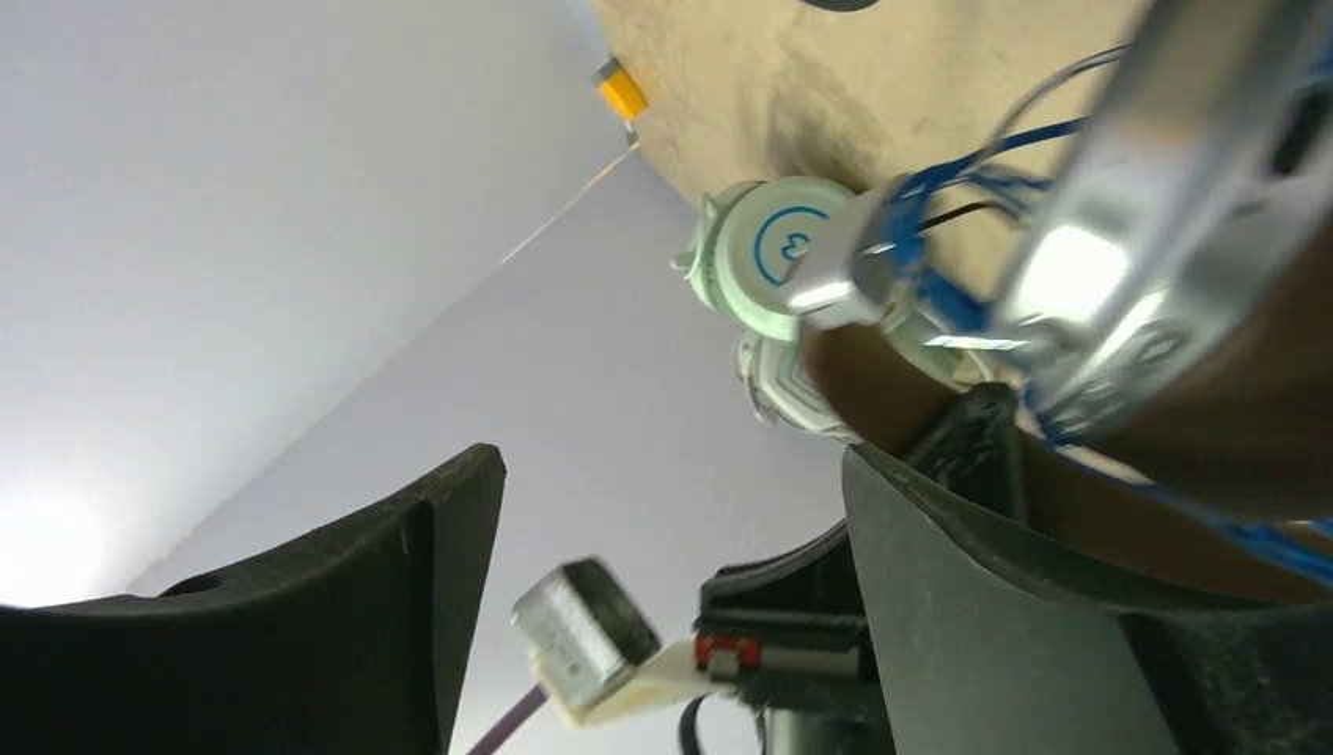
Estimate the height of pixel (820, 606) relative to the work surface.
18.2 cm
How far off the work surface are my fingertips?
18.3 cm
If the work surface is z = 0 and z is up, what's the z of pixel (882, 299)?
12.9 cm
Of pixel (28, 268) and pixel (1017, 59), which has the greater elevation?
pixel (28, 268)
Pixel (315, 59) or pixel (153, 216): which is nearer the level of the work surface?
pixel (315, 59)
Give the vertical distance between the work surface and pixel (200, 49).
23.8 cm
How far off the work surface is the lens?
17.8 cm
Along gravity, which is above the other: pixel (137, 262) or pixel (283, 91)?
pixel (137, 262)
